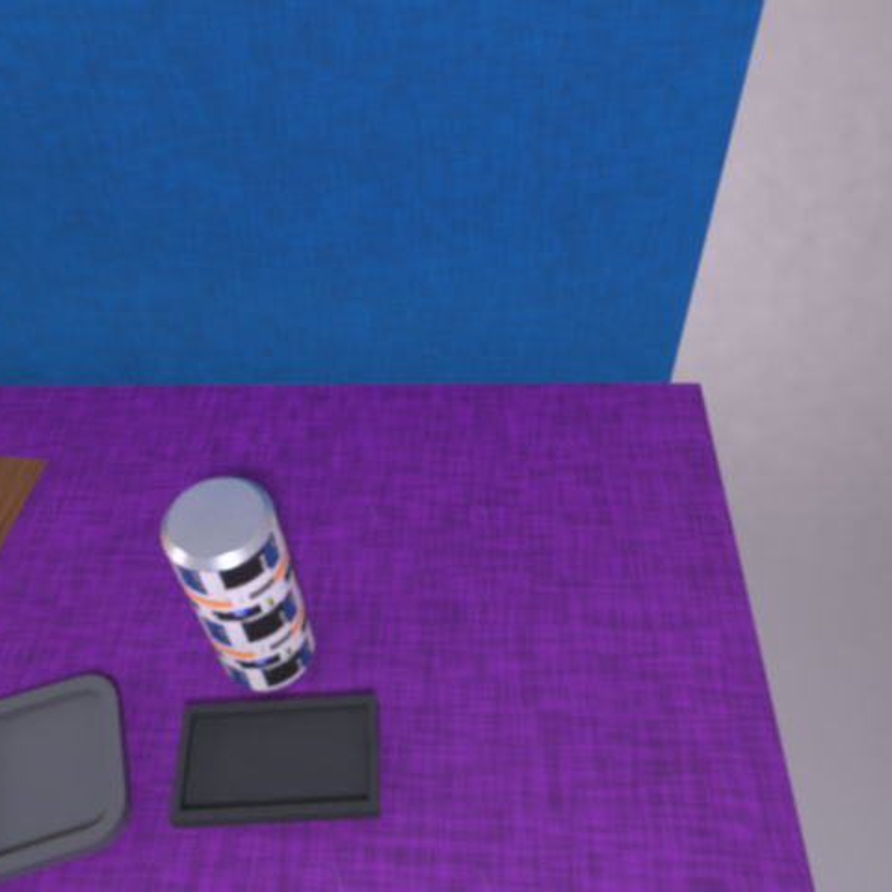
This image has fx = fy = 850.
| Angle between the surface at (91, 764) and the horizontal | 0 degrees |
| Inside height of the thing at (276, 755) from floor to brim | 0.8 centimetres |
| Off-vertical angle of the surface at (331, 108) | 0 degrees |
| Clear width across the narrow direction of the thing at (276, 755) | 5.0 centimetres |
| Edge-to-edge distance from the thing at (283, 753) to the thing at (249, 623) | 1.0 centimetres |
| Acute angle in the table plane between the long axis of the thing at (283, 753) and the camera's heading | 88 degrees |
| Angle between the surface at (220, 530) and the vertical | 90 degrees |
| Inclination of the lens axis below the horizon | 50 degrees |
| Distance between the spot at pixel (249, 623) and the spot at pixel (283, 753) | 8.3 centimetres |
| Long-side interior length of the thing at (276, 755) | 9.6 centimetres |
